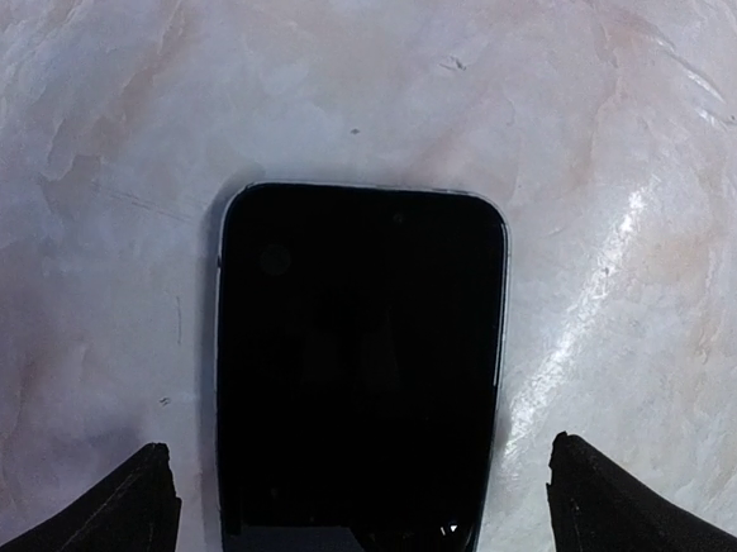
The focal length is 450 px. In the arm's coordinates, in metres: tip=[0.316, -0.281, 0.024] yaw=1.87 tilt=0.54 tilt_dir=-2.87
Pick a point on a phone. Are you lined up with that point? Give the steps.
Phone: at (359, 337)
Spot straight below the gripper: (360, 455)
Offset right in the picture ≈ 0.001 m
Offset up in the picture ≈ 0.031 m
Picture right, in the arm's axes = (cos(yaw), sin(yaw)) = (cos(1.87), sin(1.87)) = (-0.295, 0.956)
Picture up, in the arm's axes = (-sin(yaw), cos(yaw)) = (-0.956, -0.295)
Move = offset right × picture right + offset up × picture up = 0.001 × (-0.295, 0.956) + 0.031 × (-0.956, -0.295) = (-0.030, -0.008) m
Goal = tip + move = (0.316, -0.281) + (-0.030, -0.008) = (0.286, -0.289) m
Distance to move = √((-0.030)² + (-0.008)²) = 0.031 m
Lined up (within 0.02 m)? 0.031 ≥ 0.02, so no
